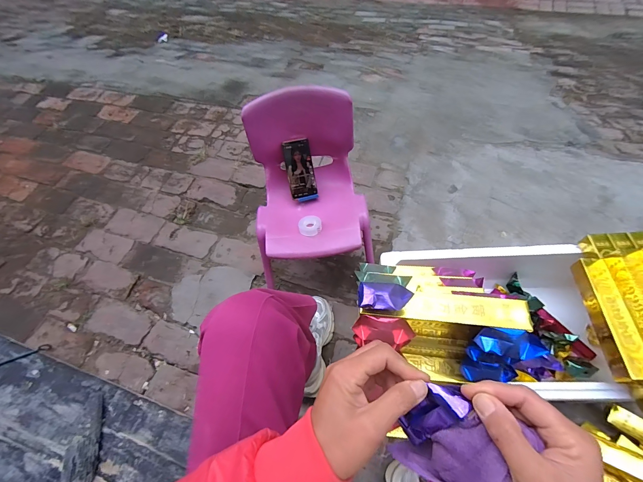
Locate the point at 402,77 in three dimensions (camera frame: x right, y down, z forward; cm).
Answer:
(40.8, -82.9, 148.9)

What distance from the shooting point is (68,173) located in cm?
128.1

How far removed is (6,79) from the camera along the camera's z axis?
1.672m

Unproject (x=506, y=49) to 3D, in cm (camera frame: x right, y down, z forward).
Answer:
(107.0, -110.7, 169.9)

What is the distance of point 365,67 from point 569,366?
1532mm

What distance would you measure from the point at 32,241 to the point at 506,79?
2.179 meters

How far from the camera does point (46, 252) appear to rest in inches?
44.81

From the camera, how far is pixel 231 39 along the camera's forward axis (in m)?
1.935

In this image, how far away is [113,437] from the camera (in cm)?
78.4

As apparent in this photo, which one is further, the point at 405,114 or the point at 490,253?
the point at 405,114

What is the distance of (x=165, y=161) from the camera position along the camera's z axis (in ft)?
4.272

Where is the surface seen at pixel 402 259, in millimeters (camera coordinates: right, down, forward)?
(204, 46, 742)

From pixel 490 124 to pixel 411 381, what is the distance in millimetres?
1255

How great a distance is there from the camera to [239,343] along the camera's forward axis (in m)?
0.389

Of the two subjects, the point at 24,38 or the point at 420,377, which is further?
the point at 24,38

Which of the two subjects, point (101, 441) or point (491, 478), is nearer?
point (491, 478)

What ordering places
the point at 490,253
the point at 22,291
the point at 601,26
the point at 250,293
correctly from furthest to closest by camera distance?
1. the point at 601,26
2. the point at 22,291
3. the point at 490,253
4. the point at 250,293

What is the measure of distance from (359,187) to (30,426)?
1.237 metres

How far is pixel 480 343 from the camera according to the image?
412 mm

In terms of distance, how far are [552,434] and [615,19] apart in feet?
8.910

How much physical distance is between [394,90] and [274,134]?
0.922m

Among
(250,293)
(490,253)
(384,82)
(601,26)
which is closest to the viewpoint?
(250,293)

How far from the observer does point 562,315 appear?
2.475 feet
